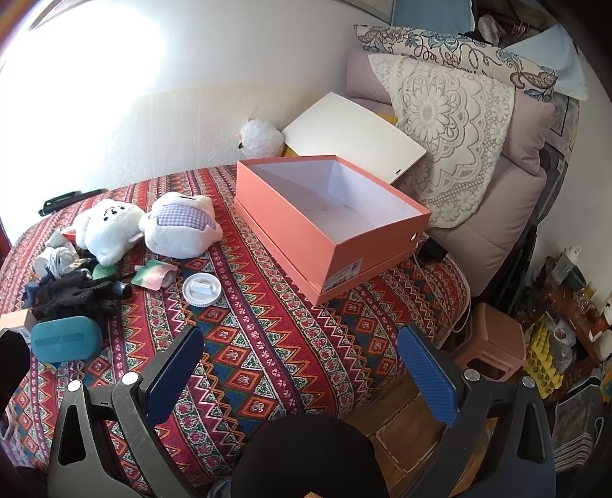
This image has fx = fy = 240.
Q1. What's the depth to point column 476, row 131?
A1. 45.5 centimetres

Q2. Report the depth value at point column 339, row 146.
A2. 74.8 centimetres

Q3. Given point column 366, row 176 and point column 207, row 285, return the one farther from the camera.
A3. point column 366, row 176

